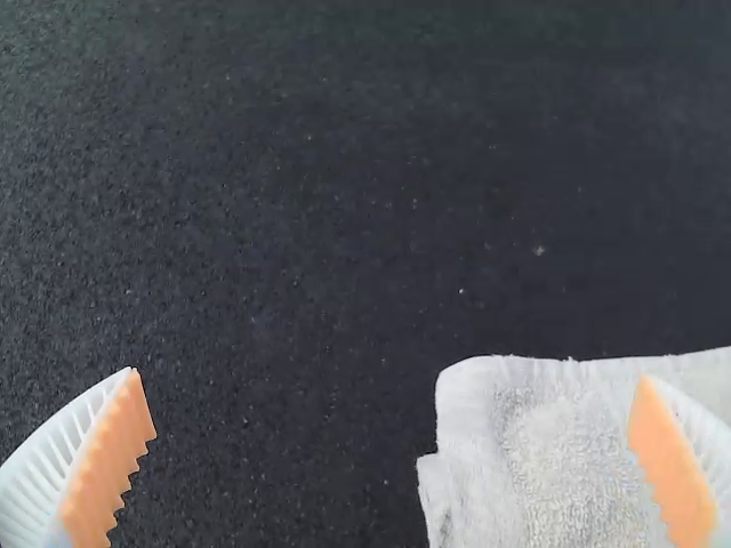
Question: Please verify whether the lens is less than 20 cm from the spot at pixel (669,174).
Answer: no

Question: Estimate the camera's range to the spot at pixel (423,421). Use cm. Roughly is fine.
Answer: Close to 20 cm.

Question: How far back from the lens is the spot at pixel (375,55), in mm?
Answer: It's roughly 257 mm from the lens.

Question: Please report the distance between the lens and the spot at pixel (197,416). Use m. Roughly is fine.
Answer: It's 0.19 m away.

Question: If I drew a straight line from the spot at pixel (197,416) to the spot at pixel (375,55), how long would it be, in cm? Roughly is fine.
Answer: Best guess: 17 cm.

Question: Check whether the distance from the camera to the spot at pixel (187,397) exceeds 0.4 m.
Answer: no

